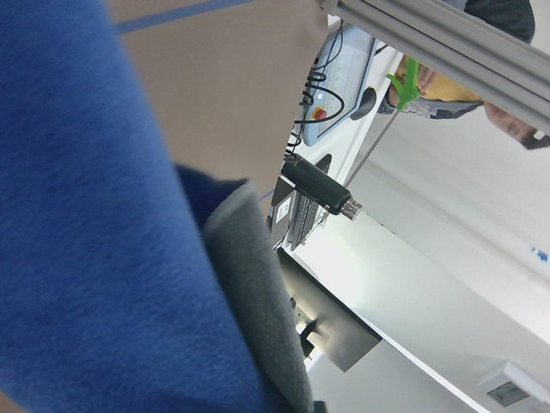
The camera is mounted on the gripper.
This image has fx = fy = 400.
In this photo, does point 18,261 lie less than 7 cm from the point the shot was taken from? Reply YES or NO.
NO.
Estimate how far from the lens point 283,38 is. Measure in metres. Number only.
0.510
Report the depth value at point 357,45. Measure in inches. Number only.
34.3
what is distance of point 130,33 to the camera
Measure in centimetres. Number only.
34.0
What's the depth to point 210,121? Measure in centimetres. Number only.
50.3
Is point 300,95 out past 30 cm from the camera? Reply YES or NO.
YES.
